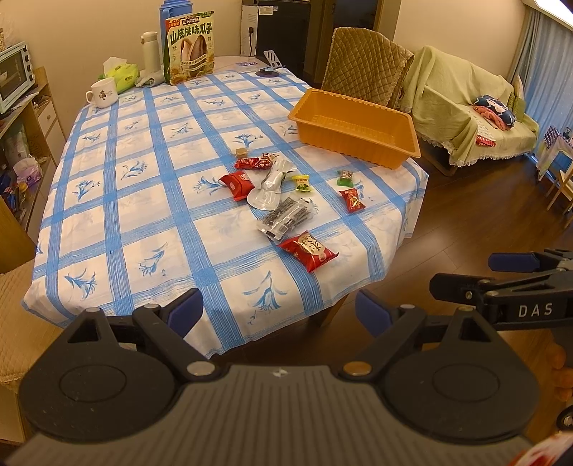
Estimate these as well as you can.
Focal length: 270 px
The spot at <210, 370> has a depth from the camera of 5.9 centimeters.
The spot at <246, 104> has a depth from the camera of 67.6 centimeters.
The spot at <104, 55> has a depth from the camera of 103.5 centimeters.
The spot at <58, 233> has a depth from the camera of 34.9 centimeters.
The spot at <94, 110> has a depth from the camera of 66.2 centimeters.
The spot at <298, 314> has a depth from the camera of 34.0 centimeters.
